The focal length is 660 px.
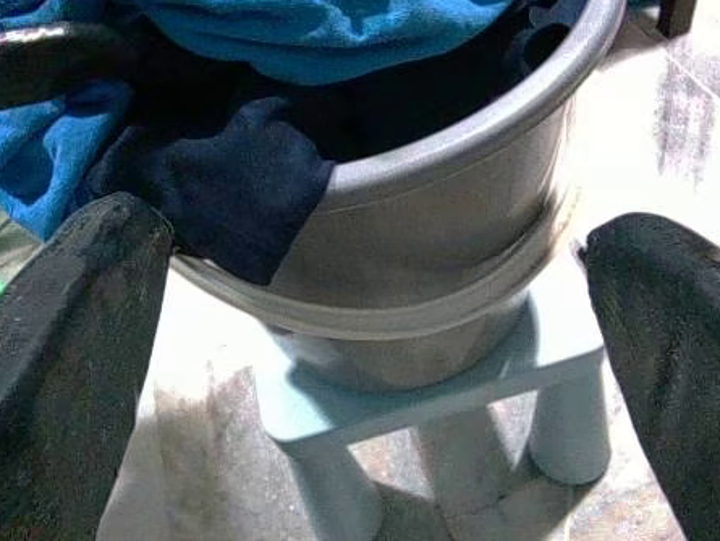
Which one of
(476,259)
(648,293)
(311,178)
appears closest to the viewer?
(648,293)

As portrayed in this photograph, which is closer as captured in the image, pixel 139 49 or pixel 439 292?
pixel 139 49

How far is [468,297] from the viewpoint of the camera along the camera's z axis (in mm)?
363

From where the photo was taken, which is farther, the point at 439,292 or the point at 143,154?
the point at 439,292

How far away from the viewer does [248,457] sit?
81.9 cm

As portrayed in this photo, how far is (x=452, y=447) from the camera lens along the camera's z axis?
2.539 feet

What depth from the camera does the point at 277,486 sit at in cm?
79.3

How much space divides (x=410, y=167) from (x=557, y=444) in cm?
51.5

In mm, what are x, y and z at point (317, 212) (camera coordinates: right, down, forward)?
(-17, -23, 259)

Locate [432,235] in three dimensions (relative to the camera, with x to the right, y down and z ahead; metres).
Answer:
(0.034, -0.017, 0.308)

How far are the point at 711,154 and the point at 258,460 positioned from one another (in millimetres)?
746

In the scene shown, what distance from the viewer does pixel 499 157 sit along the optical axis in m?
0.282

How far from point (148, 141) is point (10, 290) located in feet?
0.662

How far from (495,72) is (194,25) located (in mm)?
134

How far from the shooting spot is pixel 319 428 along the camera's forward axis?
54.9 cm

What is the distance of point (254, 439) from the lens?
0.829 m

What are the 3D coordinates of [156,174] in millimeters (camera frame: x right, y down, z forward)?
(-82, -39, 254)

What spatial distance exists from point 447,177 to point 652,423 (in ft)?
0.587

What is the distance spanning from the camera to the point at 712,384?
7.4 centimetres

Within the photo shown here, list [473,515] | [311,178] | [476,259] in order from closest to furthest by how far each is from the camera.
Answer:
[311,178] < [476,259] < [473,515]

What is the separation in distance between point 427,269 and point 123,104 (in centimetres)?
16.8

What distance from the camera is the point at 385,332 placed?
0.339 metres

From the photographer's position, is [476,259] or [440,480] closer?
[476,259]
